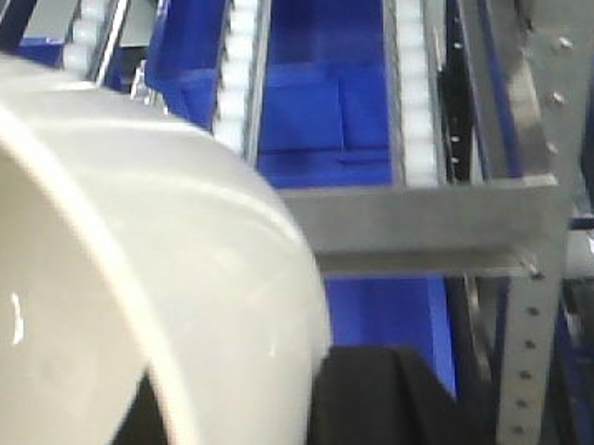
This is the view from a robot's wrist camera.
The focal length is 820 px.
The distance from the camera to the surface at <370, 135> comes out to 109.6 cm.
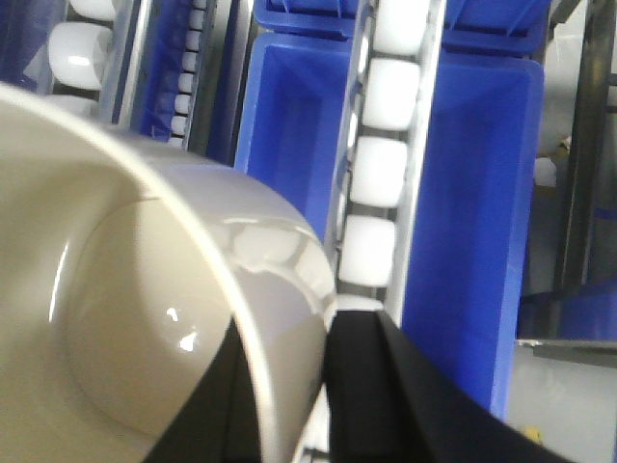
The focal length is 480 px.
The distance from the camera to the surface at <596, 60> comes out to 75.4 cm.
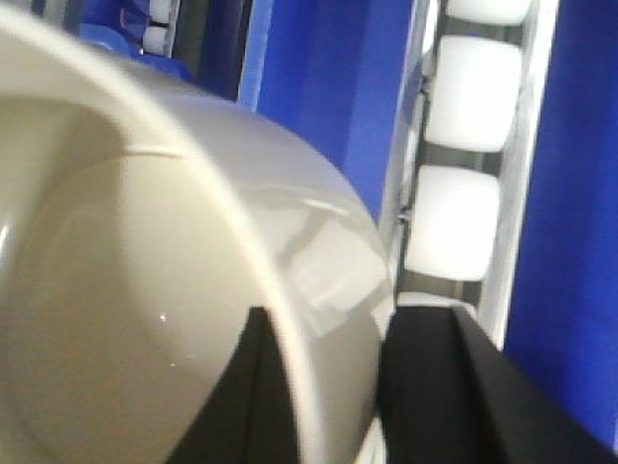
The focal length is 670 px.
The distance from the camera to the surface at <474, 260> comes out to 18.0 cm.
